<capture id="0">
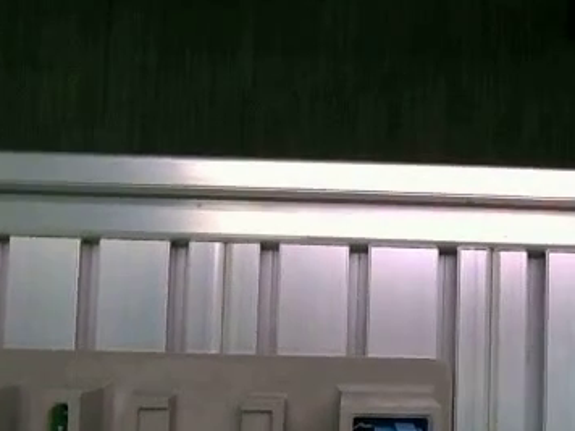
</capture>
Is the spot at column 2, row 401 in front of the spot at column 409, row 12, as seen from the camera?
yes
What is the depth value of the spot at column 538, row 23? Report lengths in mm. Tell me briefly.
It's about 1087 millimeters away.
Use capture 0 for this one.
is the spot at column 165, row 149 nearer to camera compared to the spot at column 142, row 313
no
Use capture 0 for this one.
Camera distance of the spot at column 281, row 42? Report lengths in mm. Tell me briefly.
Close to 1124 millimeters.
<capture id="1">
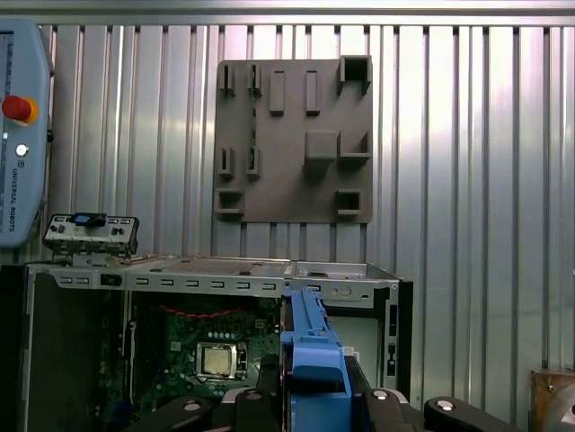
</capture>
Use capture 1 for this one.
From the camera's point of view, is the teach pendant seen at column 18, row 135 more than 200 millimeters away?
yes
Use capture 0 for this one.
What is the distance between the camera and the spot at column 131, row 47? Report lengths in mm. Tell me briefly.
Maybe 1146 millimeters.
